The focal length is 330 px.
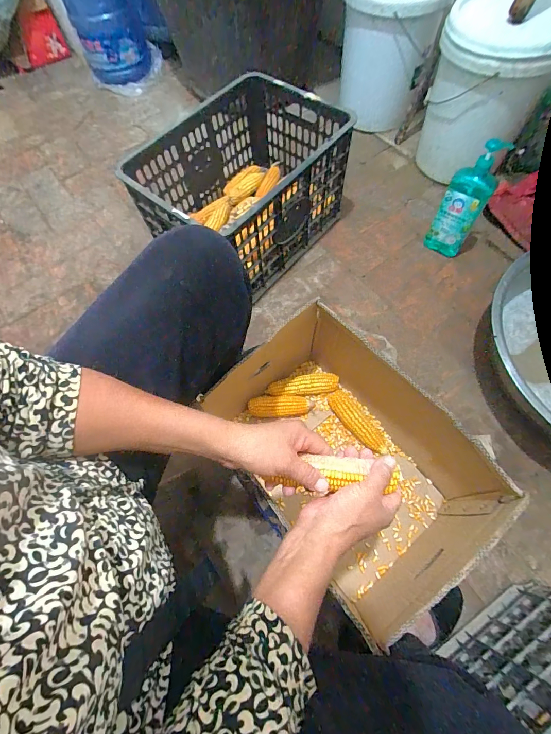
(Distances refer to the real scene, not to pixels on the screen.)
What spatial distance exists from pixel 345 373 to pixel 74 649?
2.232 ft

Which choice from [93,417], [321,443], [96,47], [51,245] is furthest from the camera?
[96,47]

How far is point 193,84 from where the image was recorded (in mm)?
1460

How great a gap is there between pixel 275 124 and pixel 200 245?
86.9 cm

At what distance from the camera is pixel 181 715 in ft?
0.732

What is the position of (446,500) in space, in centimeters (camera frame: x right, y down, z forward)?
(34.6, 26.9, 66.3)

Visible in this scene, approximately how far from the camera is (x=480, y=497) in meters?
0.557

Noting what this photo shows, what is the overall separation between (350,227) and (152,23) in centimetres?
129.6

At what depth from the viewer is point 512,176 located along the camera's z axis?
1.098 metres

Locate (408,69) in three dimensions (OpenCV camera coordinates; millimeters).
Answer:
(466, -1042, 1151)

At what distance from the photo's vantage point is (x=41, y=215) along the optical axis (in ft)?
3.629

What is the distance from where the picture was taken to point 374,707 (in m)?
0.318

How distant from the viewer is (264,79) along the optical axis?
924mm

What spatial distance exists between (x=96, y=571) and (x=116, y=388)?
15.5 cm

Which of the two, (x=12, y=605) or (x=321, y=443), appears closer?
(x=12, y=605)

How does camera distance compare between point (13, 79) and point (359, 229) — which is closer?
point (359, 229)

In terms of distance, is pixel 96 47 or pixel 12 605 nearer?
pixel 12 605

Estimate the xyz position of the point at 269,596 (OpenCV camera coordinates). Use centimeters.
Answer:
(-0.5, 19.0, 27.1)

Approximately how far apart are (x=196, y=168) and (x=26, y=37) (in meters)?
1.458

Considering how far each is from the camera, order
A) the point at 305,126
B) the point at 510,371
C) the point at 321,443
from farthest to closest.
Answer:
1. the point at 305,126
2. the point at 510,371
3. the point at 321,443

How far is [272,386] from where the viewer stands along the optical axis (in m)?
0.752

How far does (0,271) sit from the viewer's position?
39.25 inches

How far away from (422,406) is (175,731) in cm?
65.5
